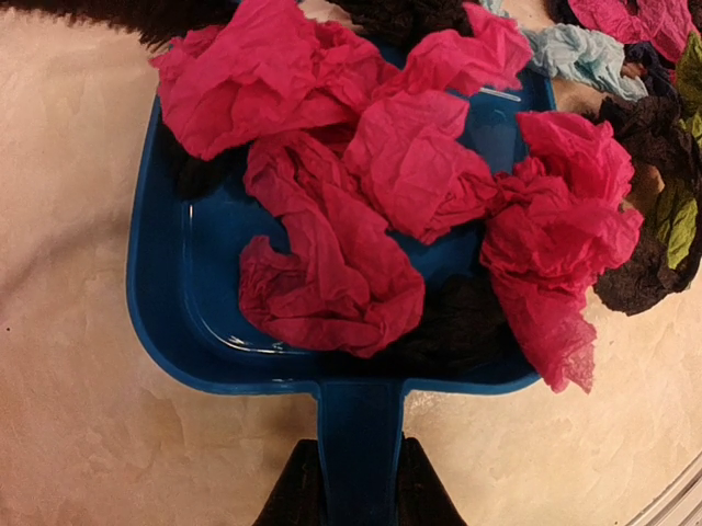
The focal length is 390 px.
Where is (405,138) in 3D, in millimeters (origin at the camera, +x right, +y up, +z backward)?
(11, 26, -77)

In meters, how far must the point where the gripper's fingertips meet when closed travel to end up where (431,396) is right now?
0.031

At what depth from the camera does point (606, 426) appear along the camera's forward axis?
0.120 meters

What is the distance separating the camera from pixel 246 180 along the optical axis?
0.297 feet

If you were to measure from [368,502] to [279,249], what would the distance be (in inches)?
2.64

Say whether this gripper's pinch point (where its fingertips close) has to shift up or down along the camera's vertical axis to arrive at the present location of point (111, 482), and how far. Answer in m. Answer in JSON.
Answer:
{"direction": "down", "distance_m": 0.023}

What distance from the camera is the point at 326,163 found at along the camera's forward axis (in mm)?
83

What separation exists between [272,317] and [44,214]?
0.089 m

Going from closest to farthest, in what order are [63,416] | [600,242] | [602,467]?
[600,242] → [63,416] → [602,467]

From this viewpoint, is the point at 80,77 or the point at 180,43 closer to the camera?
the point at 180,43

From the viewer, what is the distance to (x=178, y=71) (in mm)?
79

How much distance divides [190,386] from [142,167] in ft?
0.185

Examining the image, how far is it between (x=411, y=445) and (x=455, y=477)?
4.9 cm

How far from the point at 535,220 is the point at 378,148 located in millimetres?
38

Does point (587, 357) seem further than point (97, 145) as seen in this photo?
No

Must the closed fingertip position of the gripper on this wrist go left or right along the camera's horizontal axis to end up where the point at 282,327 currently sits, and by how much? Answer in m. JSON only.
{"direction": "left", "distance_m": 0.018}

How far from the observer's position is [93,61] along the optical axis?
10.4cm

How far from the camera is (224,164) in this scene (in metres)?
0.100

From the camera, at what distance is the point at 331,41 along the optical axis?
81mm

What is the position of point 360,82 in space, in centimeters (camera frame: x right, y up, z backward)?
(0.2, 4.1, -8.1)

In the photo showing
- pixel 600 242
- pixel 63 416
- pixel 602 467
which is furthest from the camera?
pixel 602 467

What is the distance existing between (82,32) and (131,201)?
77mm

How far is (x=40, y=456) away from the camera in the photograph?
95mm

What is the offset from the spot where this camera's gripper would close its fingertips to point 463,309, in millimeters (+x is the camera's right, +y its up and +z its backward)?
(27, 39, -2)

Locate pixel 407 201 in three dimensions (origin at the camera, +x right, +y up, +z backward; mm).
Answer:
(11, 13, -79)

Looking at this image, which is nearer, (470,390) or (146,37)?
(470,390)

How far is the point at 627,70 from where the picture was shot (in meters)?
0.110
